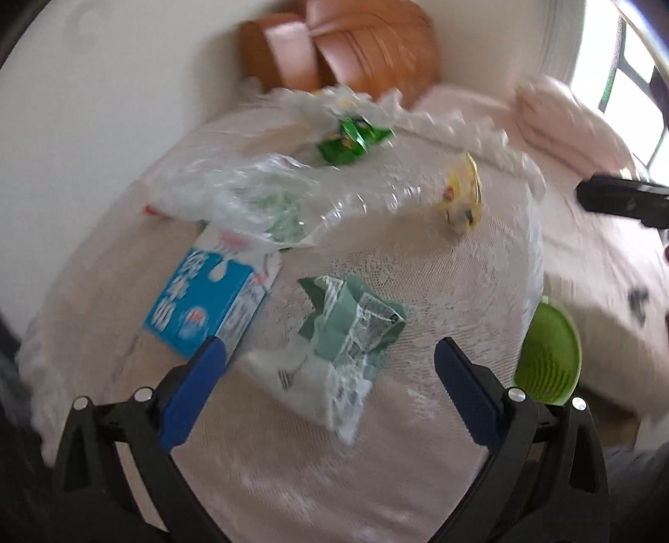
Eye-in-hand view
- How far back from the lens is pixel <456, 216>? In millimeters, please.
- around 208 millimeters
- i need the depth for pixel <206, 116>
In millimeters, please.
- around 418 millimeters
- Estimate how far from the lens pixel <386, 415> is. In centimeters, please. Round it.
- around 15 centimeters
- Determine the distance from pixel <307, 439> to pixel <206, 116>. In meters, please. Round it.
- around 0.57 meters
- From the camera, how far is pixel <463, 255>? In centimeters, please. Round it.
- around 21 centimeters
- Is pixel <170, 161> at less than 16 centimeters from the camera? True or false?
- false
